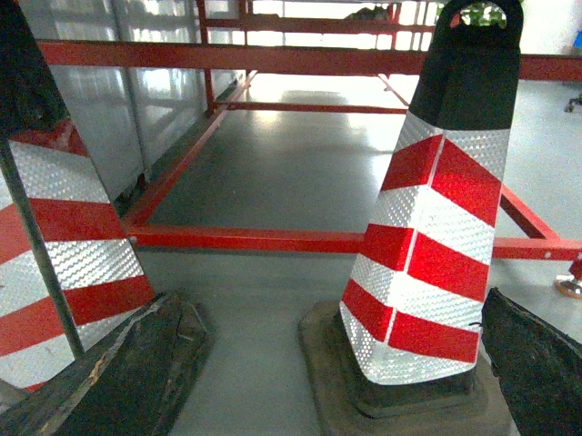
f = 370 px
For the surface at (133, 193) versus the surface at (362, 373), closer to the camera is the surface at (362, 373).
The actual distance between the surface at (534, 301) and the surface at (280, 327) is close to 24.9 inches.
The photo places the surface at (146, 186) at a depth of 51.5 inches.
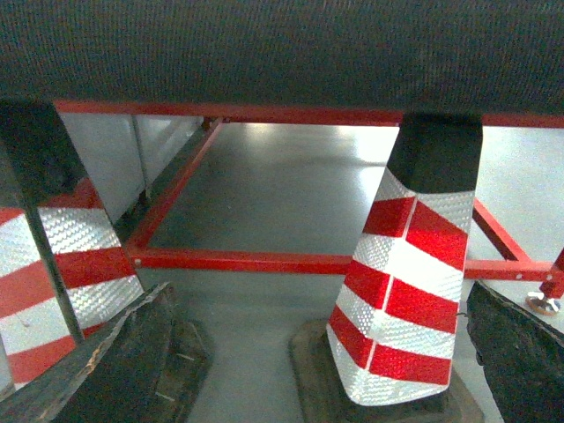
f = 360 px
For the surface at (145, 255) versus the surface at (16, 162), closer to the camera is the surface at (16, 162).
The actual distance between the surface at (362, 257) and the surface at (16, 162) is close to 20.0 inches.
The photo places the surface at (144, 15) at a depth of 4.6 inches.
